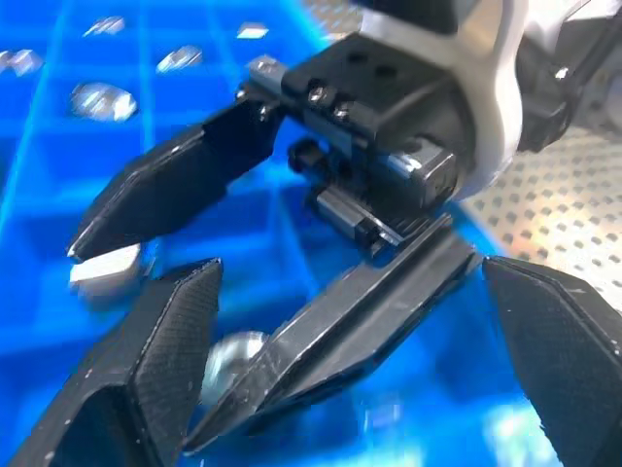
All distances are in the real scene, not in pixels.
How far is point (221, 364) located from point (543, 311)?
92 mm

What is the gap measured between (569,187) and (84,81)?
333 millimetres

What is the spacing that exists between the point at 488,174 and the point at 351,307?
65mm

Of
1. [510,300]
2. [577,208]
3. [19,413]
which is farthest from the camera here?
[577,208]

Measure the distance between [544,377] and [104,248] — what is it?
0.378ft

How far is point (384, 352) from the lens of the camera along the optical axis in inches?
3.96

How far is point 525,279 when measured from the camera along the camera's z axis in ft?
0.282

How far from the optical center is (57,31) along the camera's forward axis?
25.2 centimetres

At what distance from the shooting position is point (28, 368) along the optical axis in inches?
4.56

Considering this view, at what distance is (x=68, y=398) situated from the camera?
0.190ft

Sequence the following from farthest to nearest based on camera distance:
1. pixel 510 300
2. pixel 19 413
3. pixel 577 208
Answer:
pixel 577 208, pixel 19 413, pixel 510 300

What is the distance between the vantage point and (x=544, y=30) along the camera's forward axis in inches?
4.75

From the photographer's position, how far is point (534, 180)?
0.281m

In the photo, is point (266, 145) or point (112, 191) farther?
point (266, 145)

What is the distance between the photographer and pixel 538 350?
79mm

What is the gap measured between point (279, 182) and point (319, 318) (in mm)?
85

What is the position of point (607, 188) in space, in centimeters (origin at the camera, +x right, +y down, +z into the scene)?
(22.7, -3.8, 28.7)

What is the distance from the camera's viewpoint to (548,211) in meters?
0.257

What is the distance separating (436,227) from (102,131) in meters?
0.161

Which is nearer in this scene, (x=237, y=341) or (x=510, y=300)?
(x=510, y=300)

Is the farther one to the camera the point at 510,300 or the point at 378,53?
the point at 378,53

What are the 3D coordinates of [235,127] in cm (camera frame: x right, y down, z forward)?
(-2.6, -3.7, 12.7)

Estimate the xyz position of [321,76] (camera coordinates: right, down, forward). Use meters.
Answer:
(0.003, -0.049, 0.113)
